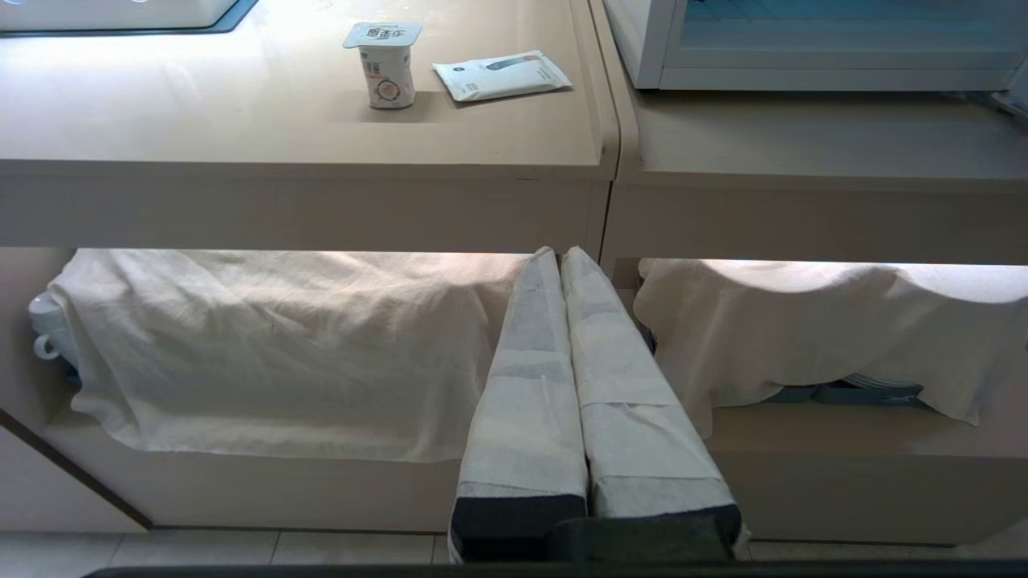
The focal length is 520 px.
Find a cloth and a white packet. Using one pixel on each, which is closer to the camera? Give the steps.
Cloth: pixel (279, 354), depth: about 77.7 cm
White packet: pixel (516, 75), depth: about 53.5 cm
Compare the depths: 53.5 < 77.7
Answer: white packet
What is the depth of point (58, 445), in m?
0.832
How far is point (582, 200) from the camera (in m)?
0.455
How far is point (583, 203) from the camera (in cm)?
45.8
